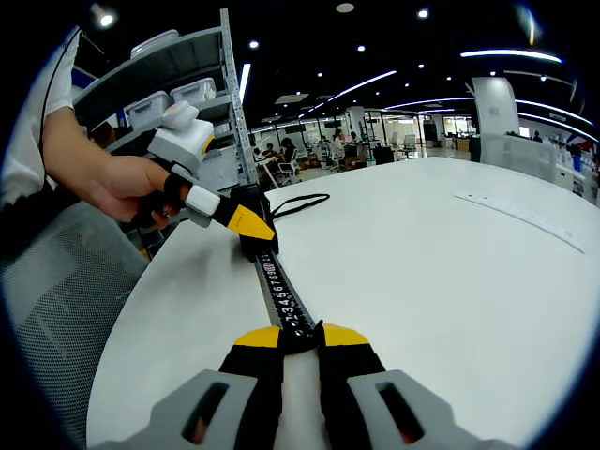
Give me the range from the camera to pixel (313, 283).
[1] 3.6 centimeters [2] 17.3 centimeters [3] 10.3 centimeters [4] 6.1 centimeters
[2]
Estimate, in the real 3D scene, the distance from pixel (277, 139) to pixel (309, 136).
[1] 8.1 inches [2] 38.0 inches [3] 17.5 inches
[2]
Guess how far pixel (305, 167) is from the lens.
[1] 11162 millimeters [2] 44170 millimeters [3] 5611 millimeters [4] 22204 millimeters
[3]
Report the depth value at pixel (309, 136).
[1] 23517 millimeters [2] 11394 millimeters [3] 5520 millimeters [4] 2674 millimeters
[3]
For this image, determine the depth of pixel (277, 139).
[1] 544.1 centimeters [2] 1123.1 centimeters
[1]
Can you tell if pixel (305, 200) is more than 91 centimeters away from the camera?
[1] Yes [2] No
[2]
